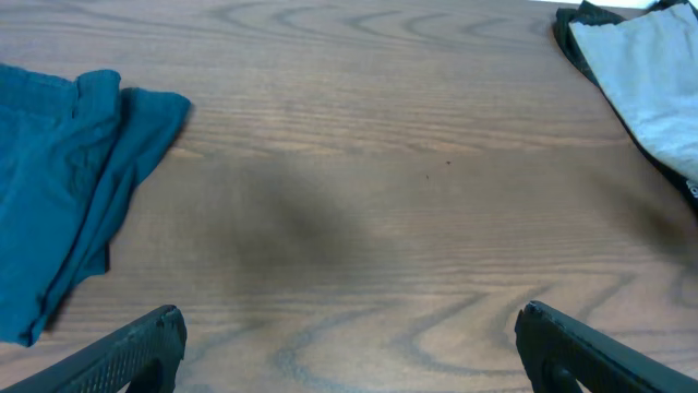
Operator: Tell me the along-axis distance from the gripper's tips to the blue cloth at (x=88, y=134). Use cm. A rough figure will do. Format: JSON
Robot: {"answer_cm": 24}
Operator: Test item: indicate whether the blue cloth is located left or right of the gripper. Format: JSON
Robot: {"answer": "left"}
